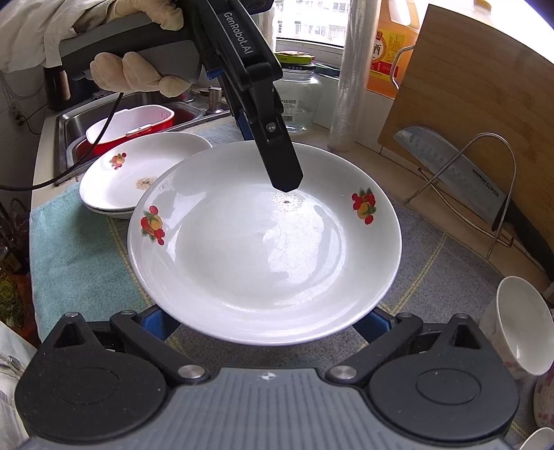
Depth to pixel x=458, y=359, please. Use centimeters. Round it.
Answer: 5 cm
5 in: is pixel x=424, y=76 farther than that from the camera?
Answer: yes
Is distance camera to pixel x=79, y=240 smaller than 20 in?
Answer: yes
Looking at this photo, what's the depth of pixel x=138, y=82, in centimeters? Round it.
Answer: 14 cm
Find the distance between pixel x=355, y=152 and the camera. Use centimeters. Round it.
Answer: 42 cm
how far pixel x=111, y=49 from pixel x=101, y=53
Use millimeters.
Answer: 10 mm
